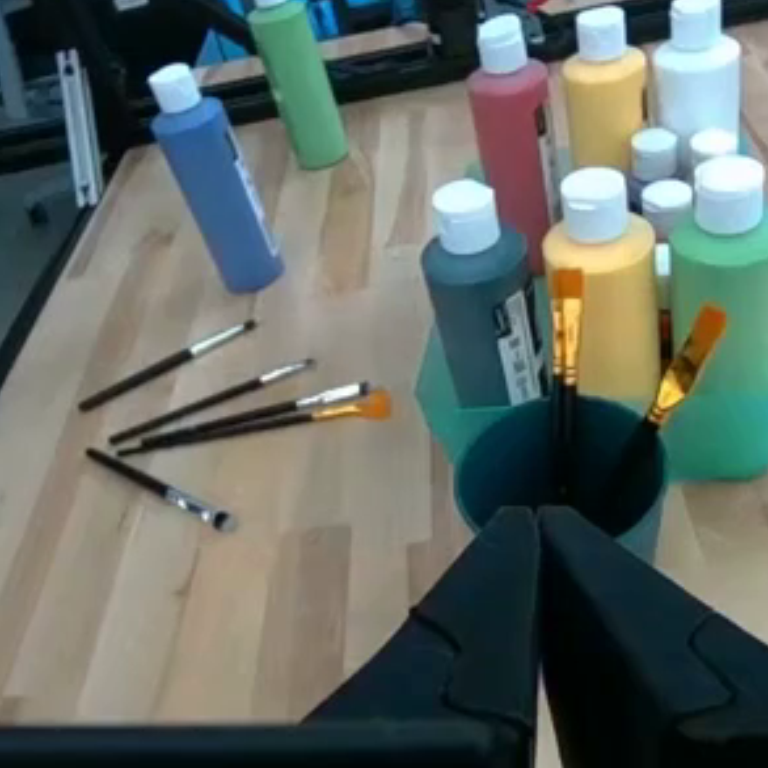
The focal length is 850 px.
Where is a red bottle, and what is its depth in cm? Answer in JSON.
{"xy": [512, 79], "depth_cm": 50.0}
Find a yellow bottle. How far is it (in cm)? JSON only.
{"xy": [606, 72], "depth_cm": 48.8}
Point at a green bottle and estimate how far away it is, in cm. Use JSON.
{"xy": [732, 237], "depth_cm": 34.9}
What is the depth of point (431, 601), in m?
0.08
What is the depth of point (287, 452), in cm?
51.4
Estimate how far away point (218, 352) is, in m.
0.60
